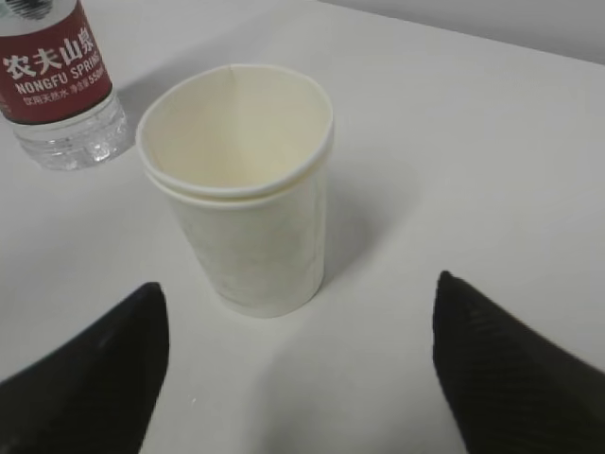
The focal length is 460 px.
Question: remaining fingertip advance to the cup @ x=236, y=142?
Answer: 9.3 centimetres

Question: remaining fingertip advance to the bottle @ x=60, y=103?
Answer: 15.8 centimetres

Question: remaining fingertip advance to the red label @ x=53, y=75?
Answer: 15.5 centimetres

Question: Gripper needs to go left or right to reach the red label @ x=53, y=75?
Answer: left

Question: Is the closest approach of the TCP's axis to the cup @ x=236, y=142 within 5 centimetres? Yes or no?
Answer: yes

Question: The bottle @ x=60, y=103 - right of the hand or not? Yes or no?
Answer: no

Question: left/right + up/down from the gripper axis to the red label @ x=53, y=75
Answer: left by 12.5 centimetres and up by 3.6 centimetres

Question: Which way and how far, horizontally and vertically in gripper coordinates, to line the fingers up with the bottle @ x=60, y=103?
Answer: left by 12.7 centimetres and up by 2.1 centimetres

